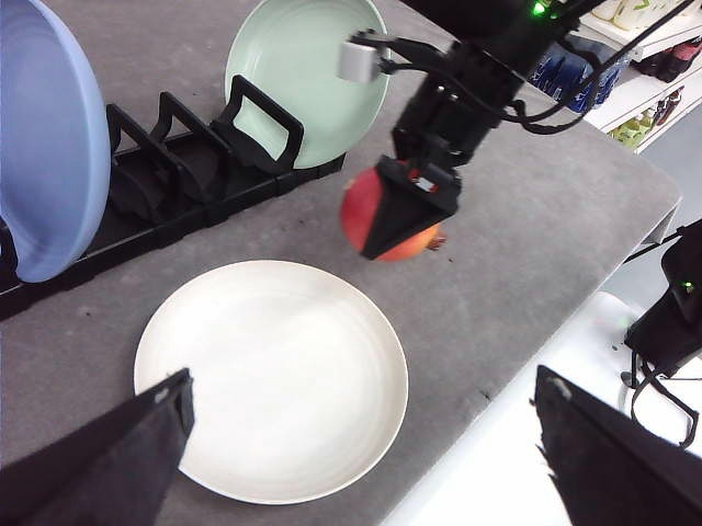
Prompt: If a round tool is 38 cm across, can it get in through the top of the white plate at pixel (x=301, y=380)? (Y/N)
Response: N

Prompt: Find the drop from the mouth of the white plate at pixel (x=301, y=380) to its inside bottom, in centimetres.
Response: 2

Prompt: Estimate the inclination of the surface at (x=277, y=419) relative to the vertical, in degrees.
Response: 88

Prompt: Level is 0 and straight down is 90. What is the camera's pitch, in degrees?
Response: 45

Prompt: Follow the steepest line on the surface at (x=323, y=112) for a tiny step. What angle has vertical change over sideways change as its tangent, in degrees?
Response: 51

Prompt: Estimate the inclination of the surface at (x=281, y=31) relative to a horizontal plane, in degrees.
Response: 64

